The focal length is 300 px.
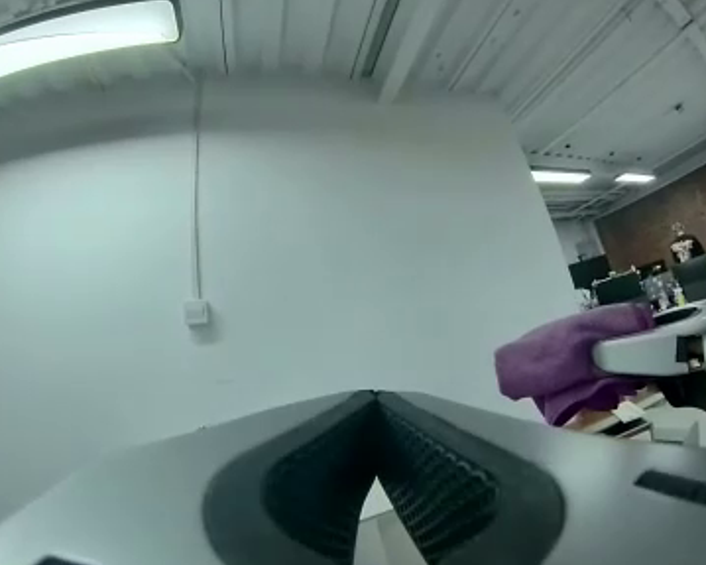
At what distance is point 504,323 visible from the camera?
4.436ft

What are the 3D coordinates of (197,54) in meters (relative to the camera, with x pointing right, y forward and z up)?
(-0.823, 1.155, 1.128)

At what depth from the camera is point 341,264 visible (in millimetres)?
1230

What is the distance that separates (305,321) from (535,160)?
3.187 metres

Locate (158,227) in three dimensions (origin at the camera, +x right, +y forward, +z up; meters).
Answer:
(-0.791, 1.078, 0.203)

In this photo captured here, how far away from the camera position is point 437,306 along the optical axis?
129.0 centimetres

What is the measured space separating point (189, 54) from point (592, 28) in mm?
2465

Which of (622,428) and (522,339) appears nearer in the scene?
(522,339)

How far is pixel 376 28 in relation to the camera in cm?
119.6

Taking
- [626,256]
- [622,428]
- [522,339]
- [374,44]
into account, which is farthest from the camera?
[626,256]

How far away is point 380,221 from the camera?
51.80 inches

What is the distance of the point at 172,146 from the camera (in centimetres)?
115.1

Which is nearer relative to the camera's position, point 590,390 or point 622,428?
point 590,390

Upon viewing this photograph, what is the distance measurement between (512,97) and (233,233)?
2.222 meters

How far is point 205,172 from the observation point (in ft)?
3.839

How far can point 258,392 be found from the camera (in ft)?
3.463

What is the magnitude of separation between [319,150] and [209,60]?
796mm

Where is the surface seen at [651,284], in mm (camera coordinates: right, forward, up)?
(3298, 2379, -137)

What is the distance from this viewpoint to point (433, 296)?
51.04 inches

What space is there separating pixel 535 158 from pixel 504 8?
2.104 metres

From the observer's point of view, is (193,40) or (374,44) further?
(374,44)

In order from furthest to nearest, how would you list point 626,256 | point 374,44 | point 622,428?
point 626,256 > point 374,44 > point 622,428

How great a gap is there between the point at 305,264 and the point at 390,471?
112.2 centimetres
